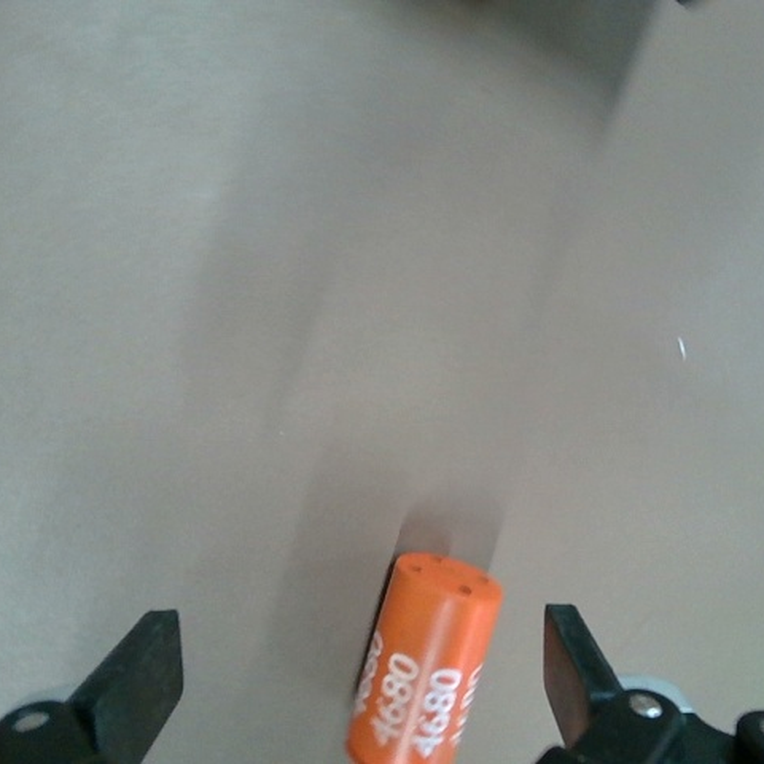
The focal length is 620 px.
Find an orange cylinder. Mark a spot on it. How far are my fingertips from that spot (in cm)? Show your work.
Where the fingertips would meet: at (365, 622), depth: about 16.4 cm
Orange cylinder: at (440, 605), depth: about 23.3 cm
Forward = object depth - fingertip depth = 23.3 - 16.4 = 6.9 cm
Right of the fingertips: about 2.4 cm
Down from the fingertips: about 2.0 cm
Straight-line distance = sqrt(forward^2 + right^2 + down^2) = sqrt(6.9^2 + 2.4^2 + 2.0^2) = 7.6 cm
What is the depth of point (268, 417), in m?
0.239
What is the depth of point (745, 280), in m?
0.306
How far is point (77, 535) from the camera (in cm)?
22.3
